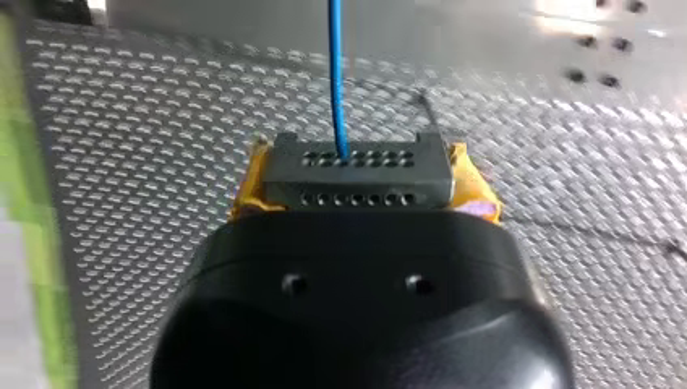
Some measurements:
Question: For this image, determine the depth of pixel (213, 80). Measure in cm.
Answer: About 44.1 cm

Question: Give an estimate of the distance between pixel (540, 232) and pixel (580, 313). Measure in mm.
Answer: About 121 mm

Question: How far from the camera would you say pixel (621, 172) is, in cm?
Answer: About 46.5 cm

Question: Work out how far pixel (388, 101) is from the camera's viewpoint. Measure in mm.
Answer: About 443 mm

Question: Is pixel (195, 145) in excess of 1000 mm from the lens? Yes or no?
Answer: No

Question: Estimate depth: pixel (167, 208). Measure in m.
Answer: About 0.508 m

